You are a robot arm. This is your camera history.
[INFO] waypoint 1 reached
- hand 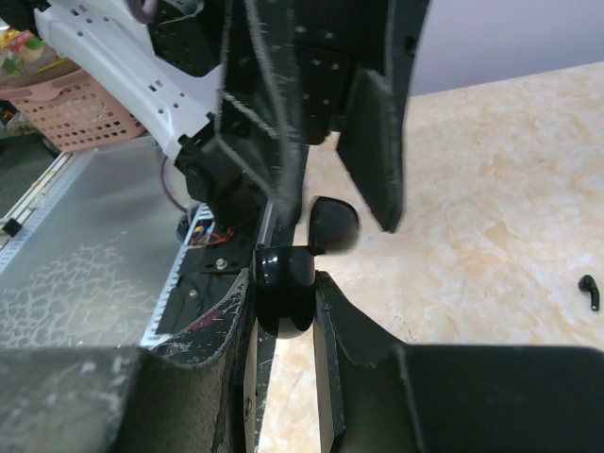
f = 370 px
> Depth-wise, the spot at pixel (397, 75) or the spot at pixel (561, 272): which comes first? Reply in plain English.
Checking the spot at pixel (397, 75) against the spot at pixel (561, 272), the one with less depth is the spot at pixel (397, 75).
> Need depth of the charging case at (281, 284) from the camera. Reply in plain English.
The distance from the camera to the charging case at (281, 284) is 0.119 meters.
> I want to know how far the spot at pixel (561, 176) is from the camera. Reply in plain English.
The spot at pixel (561, 176) lies at roughly 0.435 meters from the camera.
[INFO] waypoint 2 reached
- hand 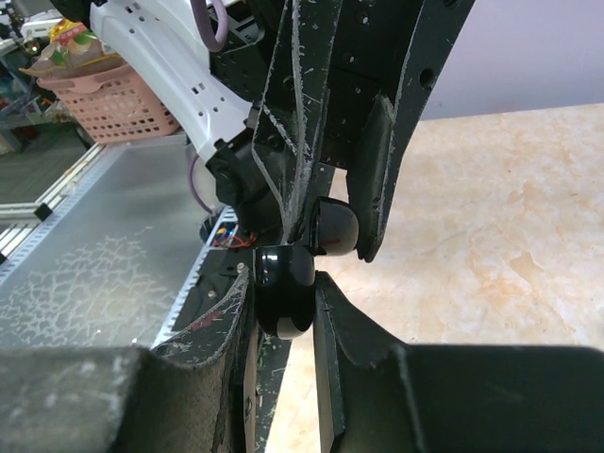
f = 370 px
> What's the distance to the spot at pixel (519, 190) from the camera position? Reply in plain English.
The z-distance from the camera to the spot at pixel (519, 190) is 0.478 meters.
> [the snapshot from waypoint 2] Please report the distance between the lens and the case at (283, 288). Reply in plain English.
The scene depth at the case at (283, 288) is 0.112 meters.
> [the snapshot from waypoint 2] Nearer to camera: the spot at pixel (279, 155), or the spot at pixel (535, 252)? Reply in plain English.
The spot at pixel (279, 155) and the spot at pixel (535, 252) differ in depth, and the closer of them is the spot at pixel (279, 155).
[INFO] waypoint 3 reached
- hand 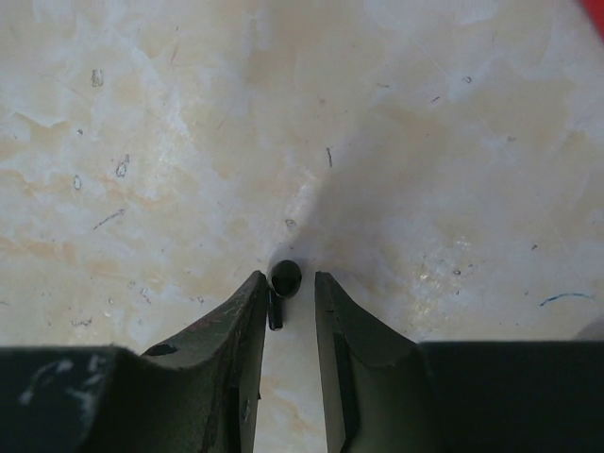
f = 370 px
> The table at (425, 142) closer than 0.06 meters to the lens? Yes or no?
no
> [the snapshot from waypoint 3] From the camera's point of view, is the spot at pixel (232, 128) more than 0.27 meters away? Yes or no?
no
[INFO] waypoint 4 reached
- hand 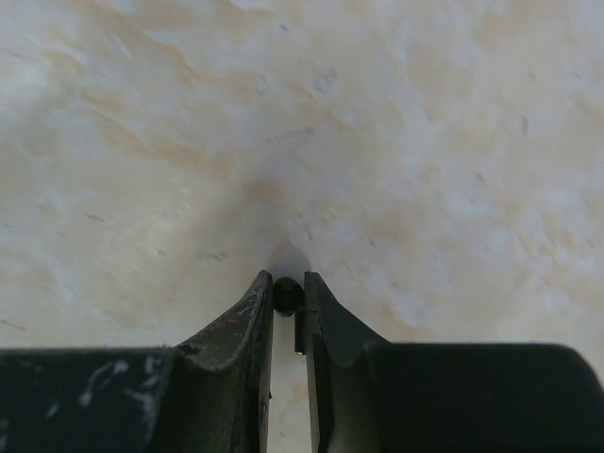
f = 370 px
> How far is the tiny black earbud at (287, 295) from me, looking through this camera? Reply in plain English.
Measured from the camera, the tiny black earbud at (287, 295) is 0.148 meters away.
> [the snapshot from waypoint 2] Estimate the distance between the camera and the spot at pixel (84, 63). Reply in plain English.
As far as I can tell, the spot at pixel (84, 63) is 0.736 meters from the camera.
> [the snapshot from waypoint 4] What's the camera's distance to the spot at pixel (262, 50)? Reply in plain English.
From where the picture was taken, the spot at pixel (262, 50) is about 0.139 meters away.
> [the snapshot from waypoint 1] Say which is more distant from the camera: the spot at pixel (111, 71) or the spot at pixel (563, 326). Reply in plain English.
Of the spot at pixel (111, 71) and the spot at pixel (563, 326), the more remote from the camera is the spot at pixel (111, 71).
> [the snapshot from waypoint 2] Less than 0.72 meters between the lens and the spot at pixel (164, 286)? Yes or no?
yes
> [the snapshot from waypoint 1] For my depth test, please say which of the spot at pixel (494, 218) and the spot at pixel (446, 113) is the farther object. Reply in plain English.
Between the spot at pixel (494, 218) and the spot at pixel (446, 113), the more distant from the lens is the spot at pixel (446, 113).
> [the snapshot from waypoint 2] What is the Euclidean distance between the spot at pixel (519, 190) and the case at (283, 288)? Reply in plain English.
Straight-line distance, the spot at pixel (519, 190) to the case at (283, 288): 0.472 meters.
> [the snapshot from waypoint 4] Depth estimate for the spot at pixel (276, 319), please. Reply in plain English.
The spot at pixel (276, 319) appears at a camera distance of 0.155 meters.
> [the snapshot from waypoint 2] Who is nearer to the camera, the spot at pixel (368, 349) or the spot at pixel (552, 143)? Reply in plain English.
Between the spot at pixel (368, 349) and the spot at pixel (552, 143), the one that comes first in depth is the spot at pixel (368, 349).
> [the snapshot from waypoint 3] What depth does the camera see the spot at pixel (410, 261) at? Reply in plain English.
The distance from the camera to the spot at pixel (410, 261) is 0.146 meters.
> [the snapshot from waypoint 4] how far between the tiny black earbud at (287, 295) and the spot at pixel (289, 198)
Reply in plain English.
Going straight from the tiny black earbud at (287, 295) to the spot at pixel (289, 198) covers 0.039 meters.
